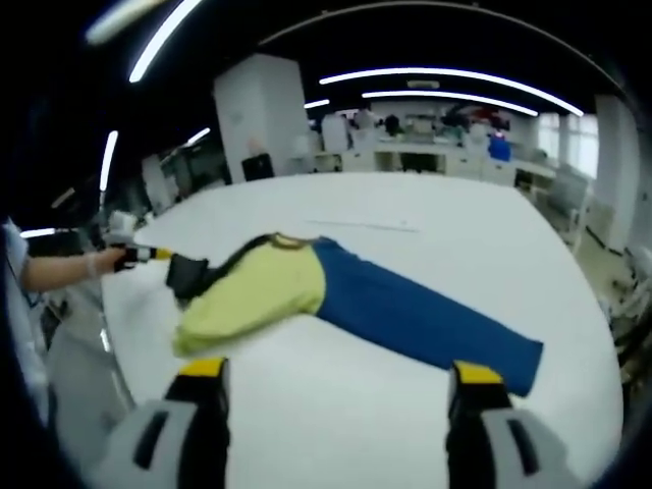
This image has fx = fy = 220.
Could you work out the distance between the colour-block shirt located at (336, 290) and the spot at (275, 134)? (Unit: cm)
289.6 centimetres
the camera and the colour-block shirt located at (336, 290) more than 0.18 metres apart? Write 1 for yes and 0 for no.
1
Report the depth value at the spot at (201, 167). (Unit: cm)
428.3 centimetres
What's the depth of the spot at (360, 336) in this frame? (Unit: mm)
255 millimetres
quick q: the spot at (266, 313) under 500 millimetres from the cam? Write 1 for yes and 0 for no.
1
